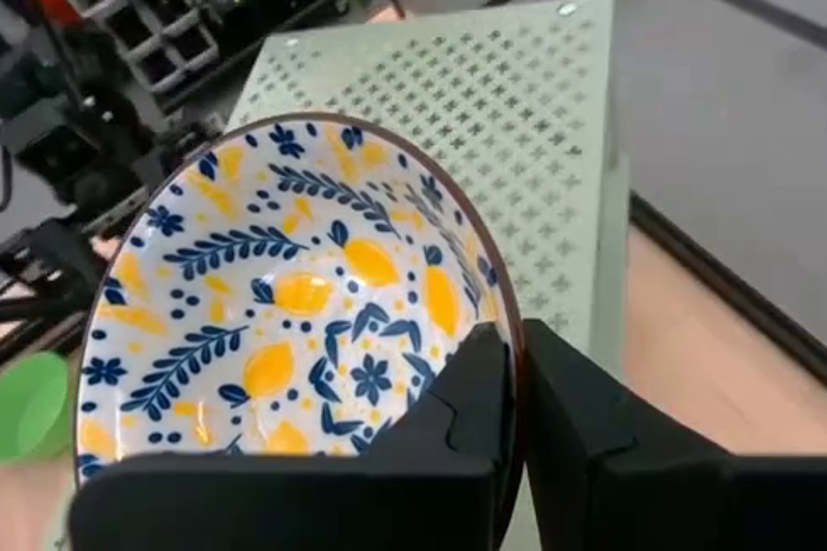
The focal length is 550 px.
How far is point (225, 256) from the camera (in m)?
0.159
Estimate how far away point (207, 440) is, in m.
0.153
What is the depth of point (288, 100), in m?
0.329
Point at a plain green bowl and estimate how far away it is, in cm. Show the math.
Pixel: (19, 430)
Opposite edges: (20, 359), (20, 458)
Size in pixels = 458 - 359 = 99 px
Physical size ~ 11.1 cm
Distance from the camera = focal length * physical size / size in pixels = 550 * 11.1 / 99 = 61.7 cm
